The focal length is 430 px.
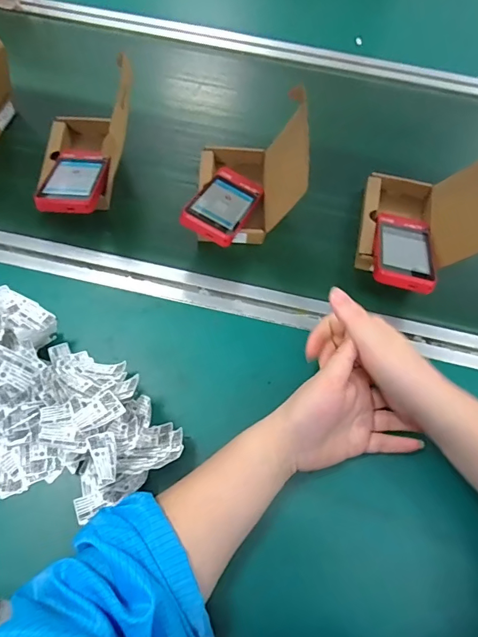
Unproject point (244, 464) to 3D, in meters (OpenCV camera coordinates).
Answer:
(0.005, 0.121, 0.353)

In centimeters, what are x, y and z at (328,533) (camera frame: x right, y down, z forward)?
(8.2, 19.8, 39.1)

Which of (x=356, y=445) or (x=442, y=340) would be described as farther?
(x=442, y=340)

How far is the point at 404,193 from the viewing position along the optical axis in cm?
57.1

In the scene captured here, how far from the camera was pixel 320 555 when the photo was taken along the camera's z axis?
38.6 cm

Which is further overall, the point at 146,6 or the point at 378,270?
the point at 146,6

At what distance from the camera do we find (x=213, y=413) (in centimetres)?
42.5

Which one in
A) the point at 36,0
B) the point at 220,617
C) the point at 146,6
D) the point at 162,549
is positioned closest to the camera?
the point at 162,549

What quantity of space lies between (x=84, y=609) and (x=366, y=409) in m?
0.27

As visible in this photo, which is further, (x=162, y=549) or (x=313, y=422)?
(x=313, y=422)

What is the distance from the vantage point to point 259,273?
0.51 metres

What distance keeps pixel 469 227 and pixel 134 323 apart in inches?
14.94

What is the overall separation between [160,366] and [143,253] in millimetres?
151

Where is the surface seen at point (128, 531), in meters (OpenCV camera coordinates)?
(-0.081, 0.156, 0.312)

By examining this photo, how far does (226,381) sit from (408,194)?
35.8 cm

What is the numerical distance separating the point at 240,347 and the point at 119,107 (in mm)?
294

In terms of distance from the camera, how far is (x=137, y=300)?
0.48 meters

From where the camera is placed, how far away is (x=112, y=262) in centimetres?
50.3

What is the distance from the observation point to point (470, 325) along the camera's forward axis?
0.48 metres

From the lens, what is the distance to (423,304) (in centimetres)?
49.1

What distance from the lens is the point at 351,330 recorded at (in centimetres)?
35.8

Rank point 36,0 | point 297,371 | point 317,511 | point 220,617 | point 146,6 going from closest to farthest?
point 220,617
point 317,511
point 297,371
point 36,0
point 146,6

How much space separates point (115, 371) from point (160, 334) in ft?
0.22
